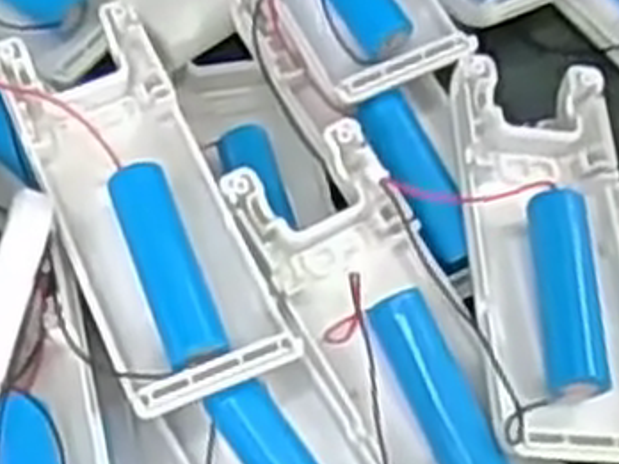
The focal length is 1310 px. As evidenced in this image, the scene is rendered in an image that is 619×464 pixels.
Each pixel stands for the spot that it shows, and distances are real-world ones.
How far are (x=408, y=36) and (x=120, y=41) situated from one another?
0.07 meters

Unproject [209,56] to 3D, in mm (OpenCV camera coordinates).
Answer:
(-28, -49, 363)

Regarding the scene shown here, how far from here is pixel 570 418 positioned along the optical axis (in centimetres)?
31.5

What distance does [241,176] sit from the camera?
1.031ft

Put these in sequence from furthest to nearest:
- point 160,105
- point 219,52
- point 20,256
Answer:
point 219,52 → point 160,105 → point 20,256

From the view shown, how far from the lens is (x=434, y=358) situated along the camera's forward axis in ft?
1.02

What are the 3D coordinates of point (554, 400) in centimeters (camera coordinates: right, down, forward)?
(5.6, 3.9, 30.9)

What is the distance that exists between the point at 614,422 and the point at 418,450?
46 millimetres

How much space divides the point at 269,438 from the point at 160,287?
0.04 m

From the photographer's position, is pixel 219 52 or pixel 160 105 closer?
pixel 160 105

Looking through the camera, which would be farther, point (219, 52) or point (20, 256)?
point (219, 52)

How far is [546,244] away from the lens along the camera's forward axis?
32.0 centimetres

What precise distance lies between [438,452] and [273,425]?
39 millimetres

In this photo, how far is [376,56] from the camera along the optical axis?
0.34 meters

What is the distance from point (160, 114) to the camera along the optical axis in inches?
12.68

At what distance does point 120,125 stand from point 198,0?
5.5cm

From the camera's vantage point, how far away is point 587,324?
309 millimetres

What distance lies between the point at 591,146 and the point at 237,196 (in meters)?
0.09

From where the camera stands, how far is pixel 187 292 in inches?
11.47

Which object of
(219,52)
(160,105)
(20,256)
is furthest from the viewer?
(219,52)

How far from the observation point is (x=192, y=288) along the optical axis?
29.2 centimetres

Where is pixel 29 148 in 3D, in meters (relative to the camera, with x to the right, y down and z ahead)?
(-0.068, -0.020, 0.315)
